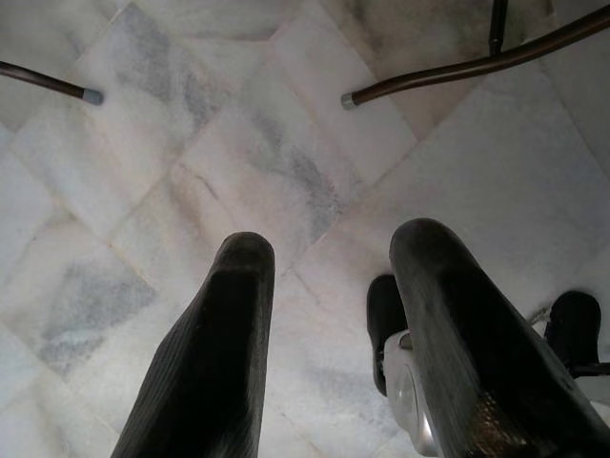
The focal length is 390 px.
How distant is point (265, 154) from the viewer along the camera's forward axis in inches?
26.66

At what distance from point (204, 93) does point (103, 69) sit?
19.5 centimetres

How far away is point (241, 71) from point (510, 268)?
55.4 cm

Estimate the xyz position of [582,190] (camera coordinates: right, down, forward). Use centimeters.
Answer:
(43.6, -6.2, 62.5)

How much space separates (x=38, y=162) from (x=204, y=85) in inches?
13.29

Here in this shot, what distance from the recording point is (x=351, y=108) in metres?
0.66

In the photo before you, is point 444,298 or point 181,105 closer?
point 444,298

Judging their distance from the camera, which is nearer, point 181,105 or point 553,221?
point 553,221

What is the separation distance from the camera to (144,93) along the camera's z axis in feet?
2.30

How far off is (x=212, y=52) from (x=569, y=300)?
71.7cm

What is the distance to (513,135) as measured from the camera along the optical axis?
0.64 m

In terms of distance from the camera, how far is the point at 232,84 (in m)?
0.68

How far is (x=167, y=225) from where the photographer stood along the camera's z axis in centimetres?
69.2

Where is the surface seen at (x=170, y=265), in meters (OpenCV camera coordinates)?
(-0.238, 0.063, 0.692)

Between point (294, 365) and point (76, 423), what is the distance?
41.3 cm

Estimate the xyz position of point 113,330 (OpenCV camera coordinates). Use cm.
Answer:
(-34.3, 17.9, 70.5)

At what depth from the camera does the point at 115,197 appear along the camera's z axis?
2.307 ft

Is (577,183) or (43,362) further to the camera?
(43,362)

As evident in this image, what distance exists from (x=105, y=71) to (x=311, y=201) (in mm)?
439

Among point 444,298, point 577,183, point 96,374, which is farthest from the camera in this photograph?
point 96,374

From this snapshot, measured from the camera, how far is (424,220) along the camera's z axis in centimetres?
11.0

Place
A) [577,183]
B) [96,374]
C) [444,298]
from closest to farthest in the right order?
[444,298], [577,183], [96,374]

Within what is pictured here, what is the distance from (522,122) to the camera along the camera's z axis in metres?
0.64
